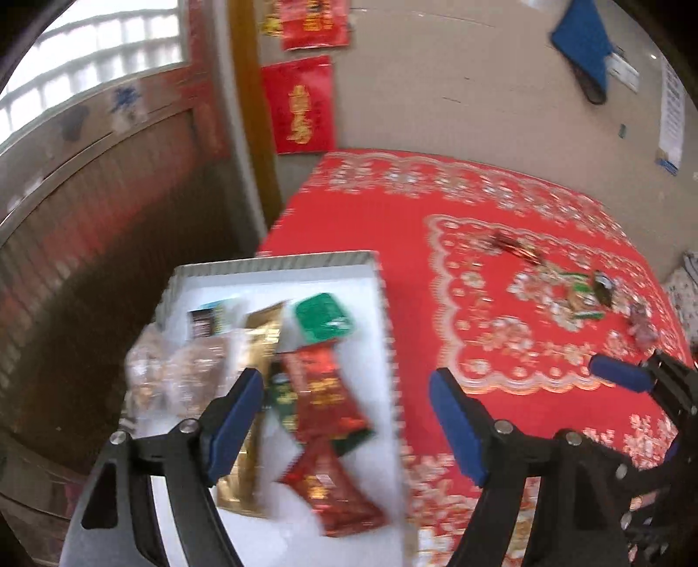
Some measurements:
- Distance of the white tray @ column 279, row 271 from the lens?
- 0.275 meters.
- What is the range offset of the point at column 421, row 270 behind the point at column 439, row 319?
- 0.046 meters.
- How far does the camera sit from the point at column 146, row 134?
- 0.277 meters.
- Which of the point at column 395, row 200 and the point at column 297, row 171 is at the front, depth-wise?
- The point at column 395, row 200.
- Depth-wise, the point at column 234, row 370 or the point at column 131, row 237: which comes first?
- The point at column 234, row 370.
